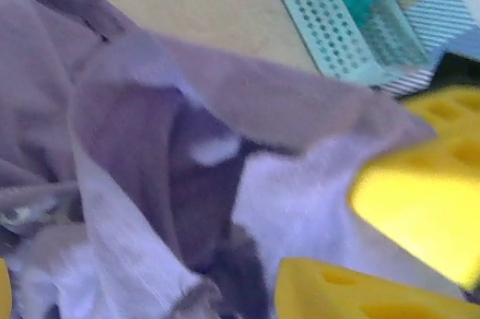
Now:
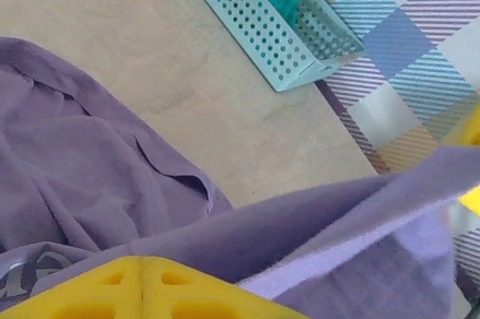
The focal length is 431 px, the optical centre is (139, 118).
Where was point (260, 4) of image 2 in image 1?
out of view
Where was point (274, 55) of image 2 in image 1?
[335, 52]
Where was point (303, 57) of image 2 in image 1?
[364, 59]
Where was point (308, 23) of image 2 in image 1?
[376, 26]
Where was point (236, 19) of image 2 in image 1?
[303, 9]
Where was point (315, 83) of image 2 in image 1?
[370, 87]
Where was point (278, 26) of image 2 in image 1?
[344, 24]
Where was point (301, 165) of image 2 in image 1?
hidden
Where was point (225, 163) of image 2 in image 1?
hidden
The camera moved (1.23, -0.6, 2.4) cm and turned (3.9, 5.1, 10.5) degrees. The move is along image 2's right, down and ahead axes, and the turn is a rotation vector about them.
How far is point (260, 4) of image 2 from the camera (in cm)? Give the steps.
In image 1: out of view, so can't triangulate
Depth ≈ 63.8 cm
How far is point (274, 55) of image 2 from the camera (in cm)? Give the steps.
In image 1: (335, 52)
Lens distortion: small
With the camera's turn undone = (335, 52) rotated by (-3.9, -5.1, -10.5) degrees = (277, 54)
Parallax in x = 277 - 274 = 3 px, too small to triangulate
Depth ≈ 64.2 cm
